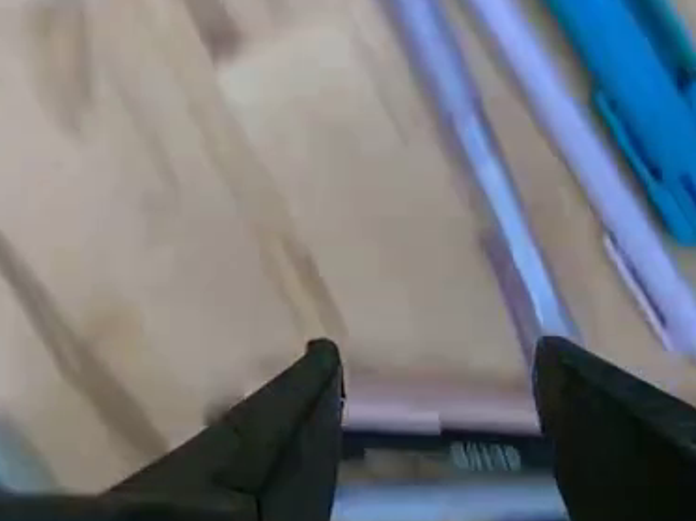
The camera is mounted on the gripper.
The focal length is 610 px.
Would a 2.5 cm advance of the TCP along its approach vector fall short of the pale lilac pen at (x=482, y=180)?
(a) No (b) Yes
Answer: b
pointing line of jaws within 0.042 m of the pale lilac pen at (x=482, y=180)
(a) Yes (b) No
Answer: a
